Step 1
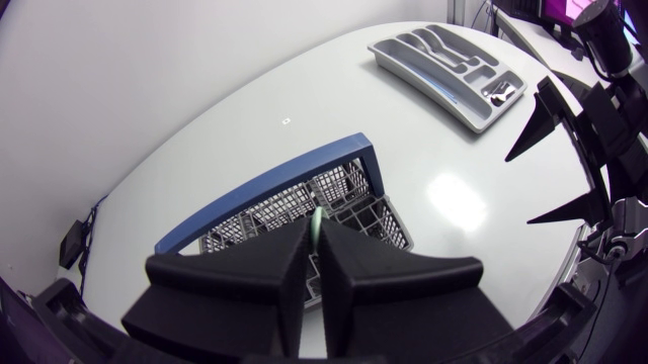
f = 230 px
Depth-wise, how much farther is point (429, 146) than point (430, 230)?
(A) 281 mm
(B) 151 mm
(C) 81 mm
C

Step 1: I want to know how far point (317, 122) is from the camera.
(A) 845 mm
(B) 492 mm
B

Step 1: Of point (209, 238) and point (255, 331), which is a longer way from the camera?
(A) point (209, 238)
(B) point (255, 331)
A

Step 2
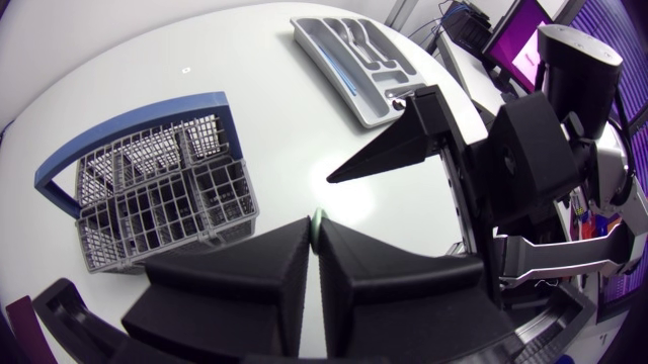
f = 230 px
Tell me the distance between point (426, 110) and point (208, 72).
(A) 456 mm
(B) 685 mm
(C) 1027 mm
A

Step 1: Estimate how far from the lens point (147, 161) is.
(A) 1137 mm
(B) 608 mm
B

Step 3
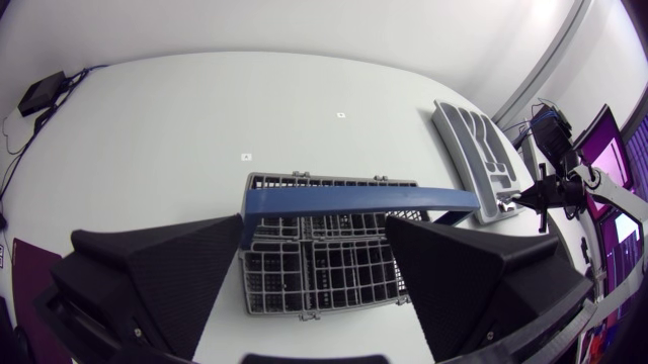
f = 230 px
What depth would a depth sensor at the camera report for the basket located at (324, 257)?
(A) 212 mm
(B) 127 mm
A

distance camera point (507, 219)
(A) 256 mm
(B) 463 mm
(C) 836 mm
B

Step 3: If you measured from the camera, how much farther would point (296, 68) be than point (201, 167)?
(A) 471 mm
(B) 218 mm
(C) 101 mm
B

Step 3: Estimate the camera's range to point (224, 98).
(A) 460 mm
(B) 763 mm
A

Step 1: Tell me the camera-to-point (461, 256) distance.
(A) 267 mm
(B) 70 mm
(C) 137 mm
A

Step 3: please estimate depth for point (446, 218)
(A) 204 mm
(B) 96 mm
A

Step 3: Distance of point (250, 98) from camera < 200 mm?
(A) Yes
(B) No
B

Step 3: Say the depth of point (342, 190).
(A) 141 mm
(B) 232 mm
A

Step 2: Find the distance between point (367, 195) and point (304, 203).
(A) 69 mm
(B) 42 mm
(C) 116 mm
C

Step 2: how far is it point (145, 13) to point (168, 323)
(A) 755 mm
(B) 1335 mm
A

